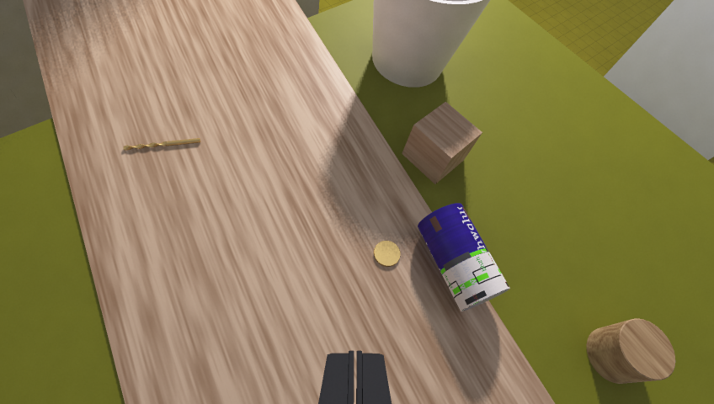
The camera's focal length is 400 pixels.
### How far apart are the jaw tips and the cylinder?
Around 20.8 centimeters

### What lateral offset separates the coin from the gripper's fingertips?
2.0 centimeters right

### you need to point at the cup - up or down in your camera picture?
Up

